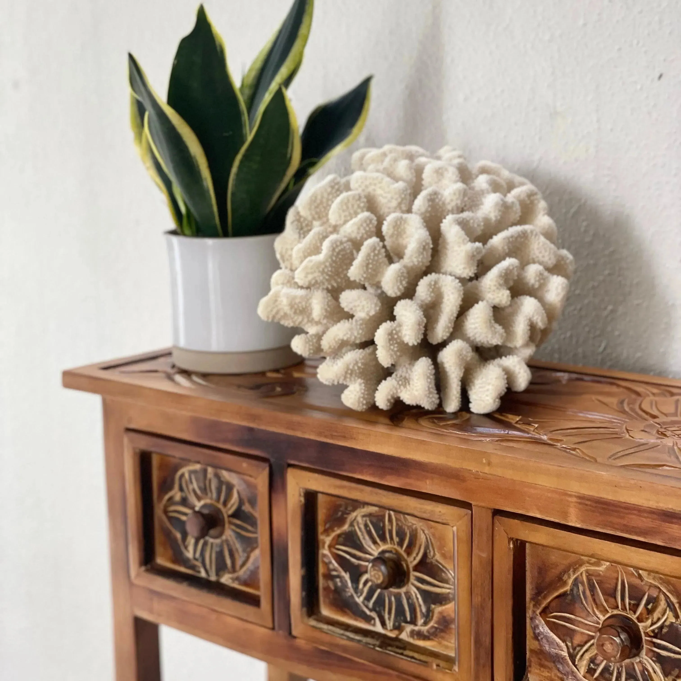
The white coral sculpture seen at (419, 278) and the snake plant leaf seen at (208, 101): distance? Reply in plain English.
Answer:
Around 9.5 inches.
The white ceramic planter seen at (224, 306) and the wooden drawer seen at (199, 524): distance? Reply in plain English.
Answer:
Around 7.4 inches.
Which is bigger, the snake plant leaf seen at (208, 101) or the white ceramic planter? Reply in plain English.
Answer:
I'd go with the snake plant leaf.
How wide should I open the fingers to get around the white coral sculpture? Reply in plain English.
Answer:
Somewhere near 8.9 inches.
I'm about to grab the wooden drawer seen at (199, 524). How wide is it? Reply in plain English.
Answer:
5.3 inches or so.
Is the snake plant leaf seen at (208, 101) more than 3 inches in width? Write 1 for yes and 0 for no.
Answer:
0
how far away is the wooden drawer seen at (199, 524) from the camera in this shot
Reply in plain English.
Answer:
The depth is 38.8 inches.
